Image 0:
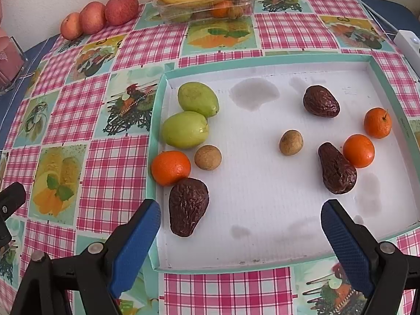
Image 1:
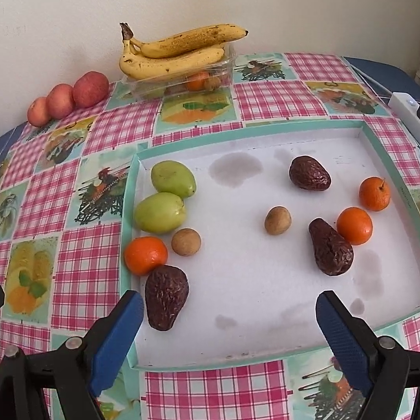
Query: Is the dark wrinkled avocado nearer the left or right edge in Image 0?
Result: right
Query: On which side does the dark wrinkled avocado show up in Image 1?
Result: right
